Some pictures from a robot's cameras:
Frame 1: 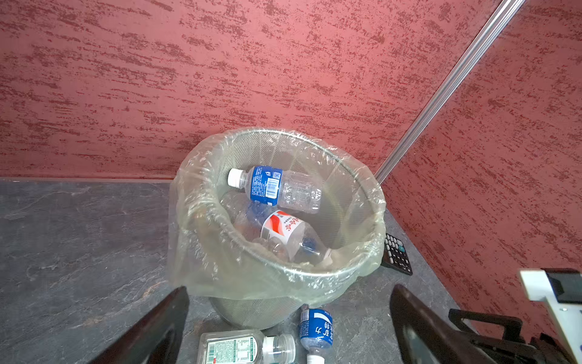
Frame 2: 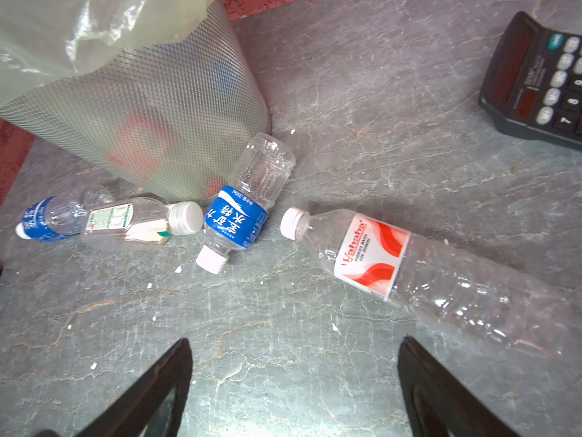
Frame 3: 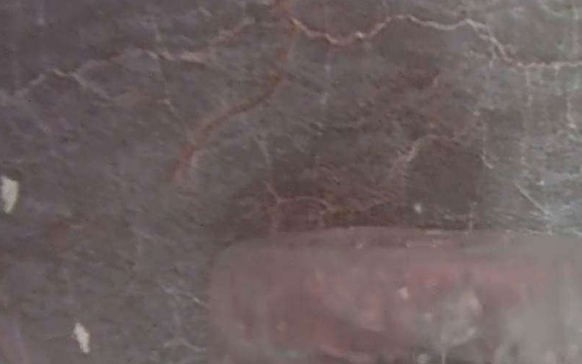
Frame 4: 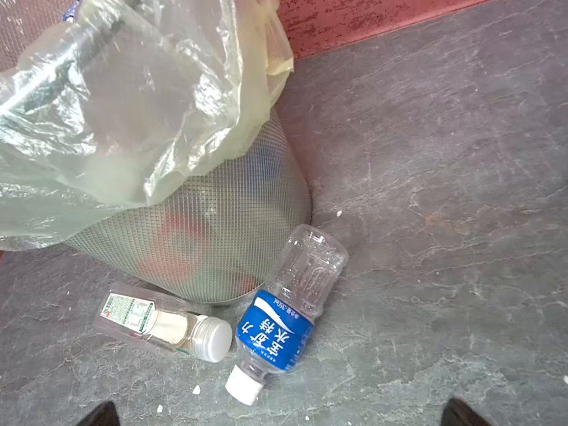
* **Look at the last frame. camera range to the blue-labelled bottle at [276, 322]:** 283 millimetres
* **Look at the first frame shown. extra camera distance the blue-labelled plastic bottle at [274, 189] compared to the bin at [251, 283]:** 141 millimetres
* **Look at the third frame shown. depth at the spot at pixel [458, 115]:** 107 millimetres
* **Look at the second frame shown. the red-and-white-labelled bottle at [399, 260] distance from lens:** 198 millimetres
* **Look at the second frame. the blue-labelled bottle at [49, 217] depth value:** 370 millimetres
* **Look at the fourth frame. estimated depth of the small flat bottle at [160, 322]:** 336 millimetres
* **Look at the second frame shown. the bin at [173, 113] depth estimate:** 225 millimetres
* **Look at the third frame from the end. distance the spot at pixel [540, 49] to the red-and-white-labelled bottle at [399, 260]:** 268 millimetres
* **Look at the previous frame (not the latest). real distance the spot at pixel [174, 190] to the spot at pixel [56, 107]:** 26 millimetres
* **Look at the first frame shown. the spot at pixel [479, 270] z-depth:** 621 millimetres
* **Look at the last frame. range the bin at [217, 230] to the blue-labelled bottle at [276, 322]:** 91 millimetres
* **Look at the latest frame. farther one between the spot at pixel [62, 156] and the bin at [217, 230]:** the bin at [217, 230]
